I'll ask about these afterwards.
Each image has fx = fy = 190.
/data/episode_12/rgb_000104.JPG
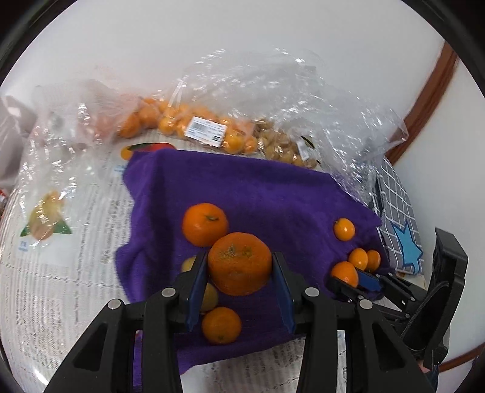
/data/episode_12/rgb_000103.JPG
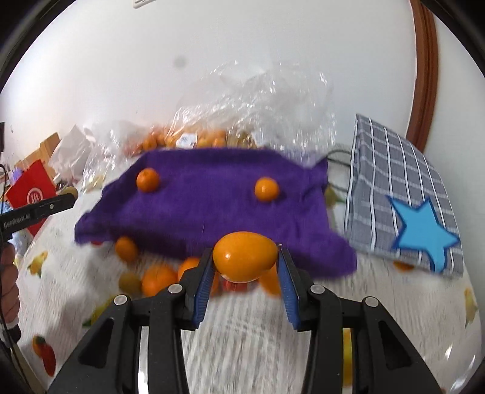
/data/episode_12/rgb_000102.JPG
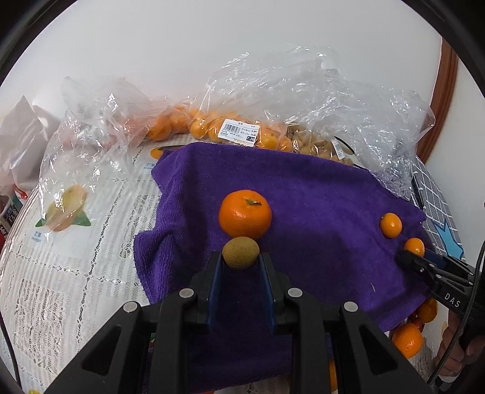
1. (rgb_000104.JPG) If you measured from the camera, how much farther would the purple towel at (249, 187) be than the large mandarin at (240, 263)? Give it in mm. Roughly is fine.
About 148 millimetres.
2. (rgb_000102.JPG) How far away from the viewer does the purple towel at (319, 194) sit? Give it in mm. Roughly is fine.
225 millimetres.
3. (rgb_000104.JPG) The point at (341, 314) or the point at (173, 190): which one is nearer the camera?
The point at (341, 314).
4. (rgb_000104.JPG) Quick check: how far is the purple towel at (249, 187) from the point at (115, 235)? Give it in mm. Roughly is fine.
Approximately 175 millimetres.
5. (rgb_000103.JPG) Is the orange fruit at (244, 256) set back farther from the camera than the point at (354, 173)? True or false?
False
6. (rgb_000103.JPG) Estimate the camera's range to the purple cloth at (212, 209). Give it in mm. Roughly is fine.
That's 259 millimetres.
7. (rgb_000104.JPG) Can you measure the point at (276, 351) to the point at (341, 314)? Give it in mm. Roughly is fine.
That's roughly 124 millimetres.
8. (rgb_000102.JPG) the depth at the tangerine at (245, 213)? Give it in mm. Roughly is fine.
That's 137 millimetres.
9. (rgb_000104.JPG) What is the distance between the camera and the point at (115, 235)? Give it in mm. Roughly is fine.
Roughly 157 millimetres.
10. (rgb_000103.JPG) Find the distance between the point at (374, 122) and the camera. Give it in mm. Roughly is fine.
Depth: 321 millimetres.
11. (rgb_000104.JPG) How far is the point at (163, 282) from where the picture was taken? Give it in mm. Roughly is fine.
I'd estimate 137 millimetres.
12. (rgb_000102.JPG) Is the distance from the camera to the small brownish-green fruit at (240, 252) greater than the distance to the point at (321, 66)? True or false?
False
